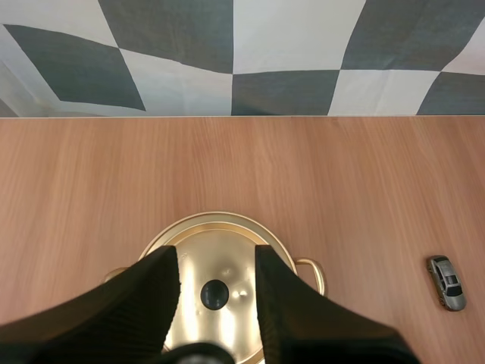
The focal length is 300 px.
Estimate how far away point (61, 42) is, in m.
0.40
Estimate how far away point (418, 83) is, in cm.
45.0
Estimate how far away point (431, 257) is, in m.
0.39
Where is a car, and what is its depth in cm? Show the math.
Position in the image: (446, 283)
Endpoints: (435, 287), (458, 279)
Size in the image = √((458 - 435)² + (287 - 279)²) = 24 px
Actual size ≈ 2.9 cm
Distance from the camera = focal length · actual size / size in the image = 300 · 2.9 / 24 = 36.2 cm
